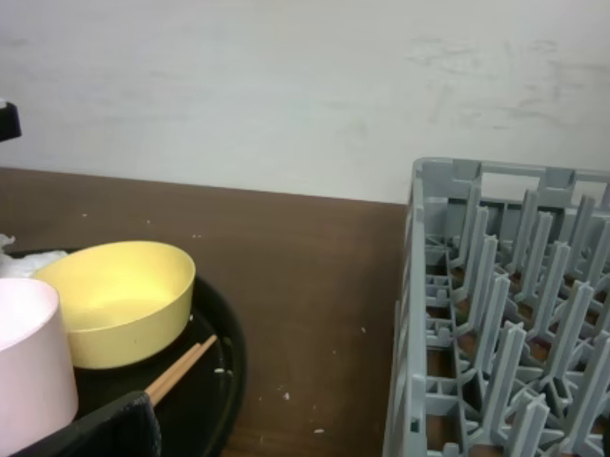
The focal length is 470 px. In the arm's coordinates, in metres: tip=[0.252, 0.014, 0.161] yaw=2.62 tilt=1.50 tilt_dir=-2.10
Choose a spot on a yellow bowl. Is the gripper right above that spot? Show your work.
Yellow bowl: at (123, 283)
Spot straight below the gripper: below the picture
Offset right in the picture ≈ -0.209 m
Offset up in the picture ≈ 0.265 m
Picture right, in the arm's axes = (cos(yaw), sin(yaw)) = (cos(2.62), sin(2.62)) = (-0.867, 0.498)
Picture up, in the arm's axes = (-sin(yaw), cos(yaw)) = (-0.498, -0.867)
Move = offset right · picture right + offset up · picture up = -0.209 · (-0.867, 0.498) + 0.265 · (-0.498, -0.867) = (0.049, -0.334) m
Goal = tip + move = (0.252, 0.014) + (0.049, -0.334) = (0.301, -0.320) m
Length of the move = √(0.049² + (-0.334)²) = 0.338 m
Lined up (within 0.02 m)? 0.338 ≥ 0.02, so no
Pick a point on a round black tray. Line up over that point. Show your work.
Round black tray: at (196, 412)
Spot straight below the gripper: below the picture
Offset right in the picture ≈ -0.108 m
Offset up in the picture ≈ 0.146 m
Picture right, in the arm's axes = (cos(yaw), sin(yaw)) = (cos(2.62), sin(2.62)) = (-0.867, 0.498)
Picture up, in the arm's axes = (-sin(yaw), cos(yaw)) = (-0.498, -0.867)
Move = offset right · picture right + offset up · picture up = -0.108 · (-0.867, 0.498) + 0.146 · (-0.498, -0.867) = (0.021, -0.180) m
Goal = tip + move = (0.252, 0.014) + (0.021, -0.180) = (0.273, -0.166) m
Length of the move = √(0.021² + (-0.180)²) = 0.181 m
Already lined up (within 0.02 m)? 0.181 ≥ 0.02, so no
